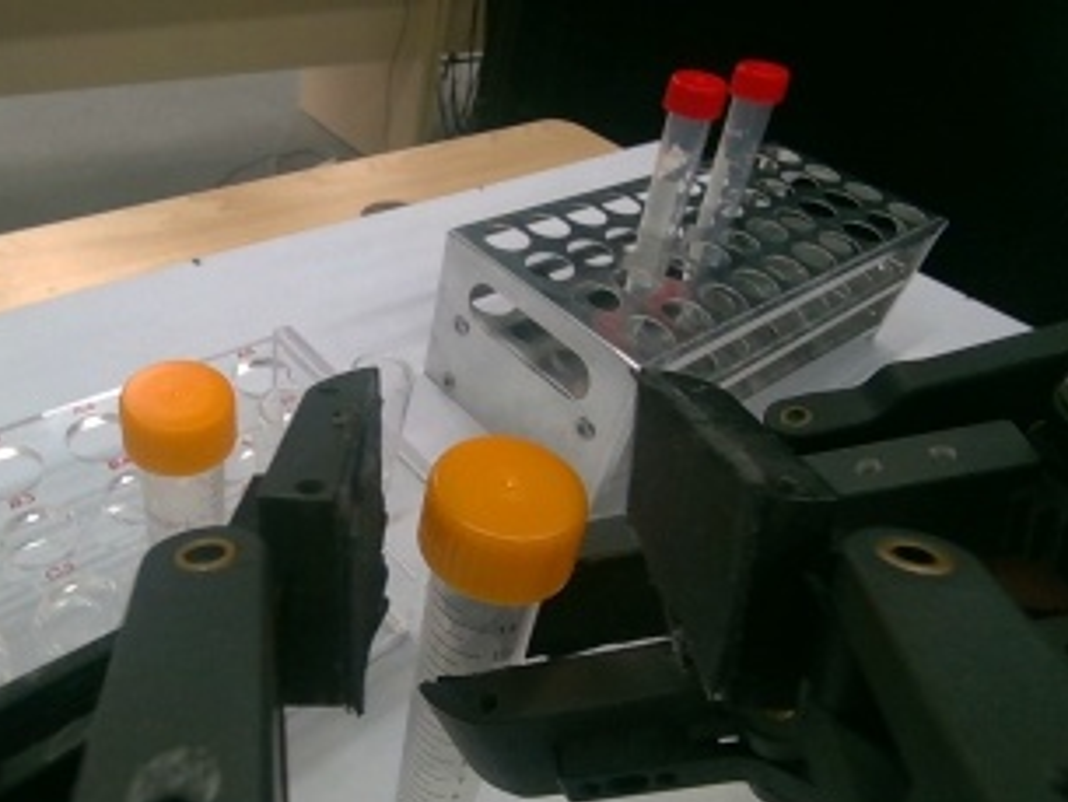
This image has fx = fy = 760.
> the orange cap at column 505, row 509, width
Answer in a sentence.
In reality, the orange cap at column 505, row 509 is 0.8 inches wide.
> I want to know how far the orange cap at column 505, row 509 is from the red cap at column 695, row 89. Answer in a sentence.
Between the orange cap at column 505, row 509 and the red cap at column 695, row 89, the distance is 9.5 inches.
